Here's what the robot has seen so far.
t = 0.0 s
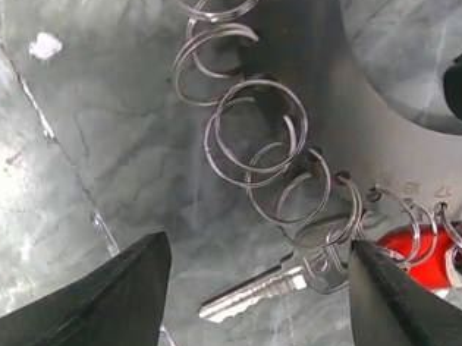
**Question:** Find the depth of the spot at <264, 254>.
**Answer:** Its depth is about 6.6 inches.

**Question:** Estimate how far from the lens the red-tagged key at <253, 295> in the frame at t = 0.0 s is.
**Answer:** Somewhere near 6.8 inches.

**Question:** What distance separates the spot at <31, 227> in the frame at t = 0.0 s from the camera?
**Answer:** Approximately 5.9 inches.

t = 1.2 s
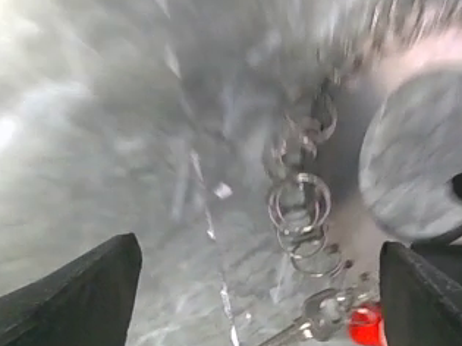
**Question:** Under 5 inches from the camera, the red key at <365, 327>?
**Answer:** No.

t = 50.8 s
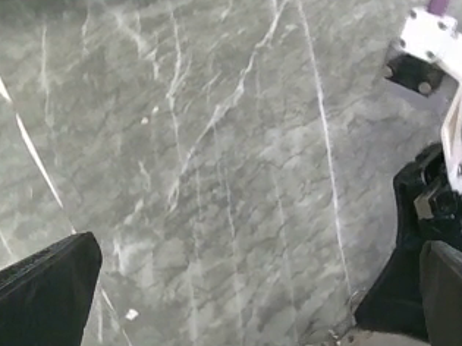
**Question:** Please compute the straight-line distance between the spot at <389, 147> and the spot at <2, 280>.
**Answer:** About 13.4 inches apart.

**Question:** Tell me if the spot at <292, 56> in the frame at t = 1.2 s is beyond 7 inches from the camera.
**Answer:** Yes.

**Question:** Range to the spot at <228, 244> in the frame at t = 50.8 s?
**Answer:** The camera is 14.3 inches from the spot at <228, 244> in the frame at t = 50.8 s.

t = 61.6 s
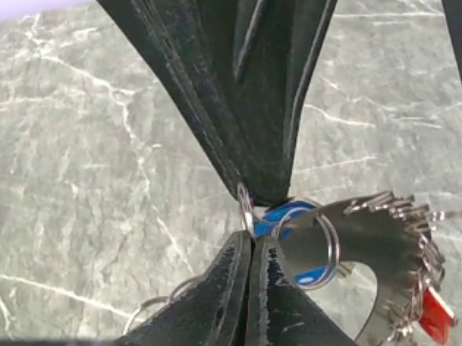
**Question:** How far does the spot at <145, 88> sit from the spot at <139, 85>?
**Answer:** They're about 0.4 inches apart.

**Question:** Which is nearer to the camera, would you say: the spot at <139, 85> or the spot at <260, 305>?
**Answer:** The spot at <260, 305>, I think.

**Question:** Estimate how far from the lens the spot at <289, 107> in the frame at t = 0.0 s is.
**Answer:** I'd estimate 5.7 inches.

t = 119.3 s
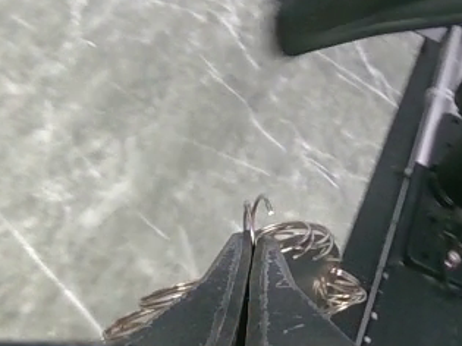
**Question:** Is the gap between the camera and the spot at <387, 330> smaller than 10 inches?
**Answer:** No.

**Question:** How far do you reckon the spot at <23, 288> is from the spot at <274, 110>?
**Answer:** I get 10.4 inches.

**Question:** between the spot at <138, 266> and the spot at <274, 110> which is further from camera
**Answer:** The spot at <274, 110> is the farther one.

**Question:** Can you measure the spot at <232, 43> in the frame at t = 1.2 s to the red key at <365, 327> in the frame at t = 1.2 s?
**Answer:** I get 6.0 inches.

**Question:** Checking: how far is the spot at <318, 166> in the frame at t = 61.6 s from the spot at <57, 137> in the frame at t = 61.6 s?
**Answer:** The distance is about 10.9 inches.

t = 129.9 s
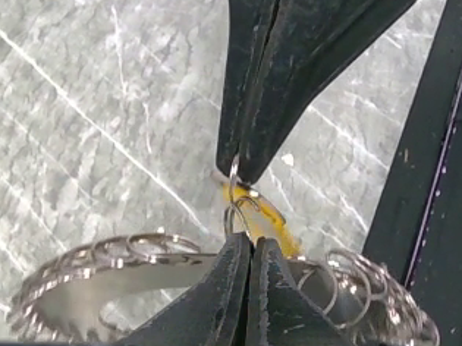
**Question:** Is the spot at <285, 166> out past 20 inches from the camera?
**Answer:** No.

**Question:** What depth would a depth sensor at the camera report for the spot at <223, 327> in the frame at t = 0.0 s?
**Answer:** I'd say 6.9 inches.

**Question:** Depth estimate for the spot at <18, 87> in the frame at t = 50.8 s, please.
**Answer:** 14.3 inches or so.

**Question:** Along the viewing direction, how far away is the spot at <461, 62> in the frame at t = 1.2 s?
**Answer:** It's 10.1 inches away.

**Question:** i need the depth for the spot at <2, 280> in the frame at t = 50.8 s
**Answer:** Depth: 4.4 inches.

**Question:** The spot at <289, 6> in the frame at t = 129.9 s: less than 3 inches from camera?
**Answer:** No.

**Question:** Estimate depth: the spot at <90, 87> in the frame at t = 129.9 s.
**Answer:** The camera is 18.1 inches from the spot at <90, 87> in the frame at t = 129.9 s.

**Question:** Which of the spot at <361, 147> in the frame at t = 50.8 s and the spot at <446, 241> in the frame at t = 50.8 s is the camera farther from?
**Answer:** The spot at <361, 147> in the frame at t = 50.8 s is deeper.

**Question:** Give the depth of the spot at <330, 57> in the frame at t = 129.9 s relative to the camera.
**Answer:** That's 6.3 inches.

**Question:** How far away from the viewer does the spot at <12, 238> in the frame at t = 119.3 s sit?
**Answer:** I'd say 15.4 inches.

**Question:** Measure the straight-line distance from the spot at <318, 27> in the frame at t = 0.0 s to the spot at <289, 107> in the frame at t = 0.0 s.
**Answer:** Looks like 0.8 inches.

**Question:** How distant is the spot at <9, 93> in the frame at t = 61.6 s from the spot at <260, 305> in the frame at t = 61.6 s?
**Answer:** About 25.0 inches apart.

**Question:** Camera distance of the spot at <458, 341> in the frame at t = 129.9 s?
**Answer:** About 14.0 inches.

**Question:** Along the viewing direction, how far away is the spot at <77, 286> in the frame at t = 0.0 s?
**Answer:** Depth: 4.2 inches.

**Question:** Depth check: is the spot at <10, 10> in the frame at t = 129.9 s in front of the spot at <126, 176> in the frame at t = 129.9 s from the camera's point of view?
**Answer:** No.

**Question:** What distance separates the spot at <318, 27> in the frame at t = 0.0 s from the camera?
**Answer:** That's 5.5 inches.

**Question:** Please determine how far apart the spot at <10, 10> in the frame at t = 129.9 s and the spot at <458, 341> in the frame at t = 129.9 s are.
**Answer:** roughly 17.1 inches

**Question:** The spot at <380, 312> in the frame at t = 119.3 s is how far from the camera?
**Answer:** Estimated at 16.1 inches.

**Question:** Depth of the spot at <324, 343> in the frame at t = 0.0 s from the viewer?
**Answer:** Maybe 7.3 inches.

